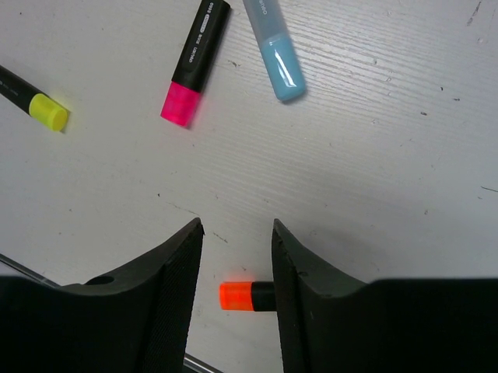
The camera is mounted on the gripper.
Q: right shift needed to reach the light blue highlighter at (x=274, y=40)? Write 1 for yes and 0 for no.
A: 1
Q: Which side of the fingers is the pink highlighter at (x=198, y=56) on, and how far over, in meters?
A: About 0.036 m to the left, I think.
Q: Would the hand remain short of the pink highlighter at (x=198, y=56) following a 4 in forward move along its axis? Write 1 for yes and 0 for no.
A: 1
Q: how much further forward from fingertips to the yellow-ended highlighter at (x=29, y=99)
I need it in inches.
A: 7.0 in from the fingertips.
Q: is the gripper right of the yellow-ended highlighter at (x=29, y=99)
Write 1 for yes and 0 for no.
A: 1
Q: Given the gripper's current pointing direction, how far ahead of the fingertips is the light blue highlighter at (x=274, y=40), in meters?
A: 0.147 m more.
